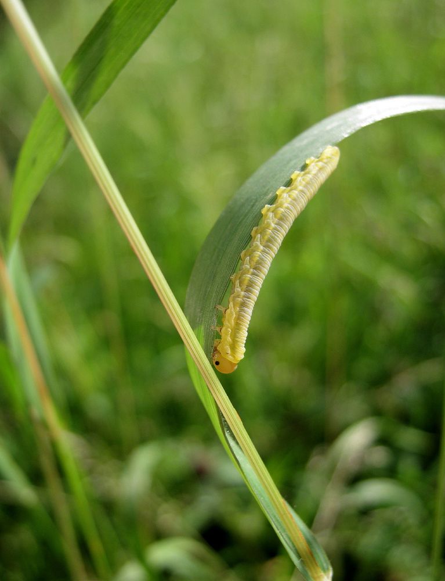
the caterpillar body segment at pixel column 266, row 255 distance from lens: 7.6 cm.
straight-line distance the caterpillar body segment at pixel column 266, row 255 to the spot at pixel column 244, row 279: 0.3 cm.
the spot at pixel column 35, row 171 distance to camera: 7.5 cm.
the spot at pixel column 235, row 307 depth value: 7.6 cm.
the spot at pixel column 35, row 171 → the spot at pixel column 226, row 228 length: 2.2 cm.
camera depth of the spot at pixel column 226, row 228: 6.6 cm.
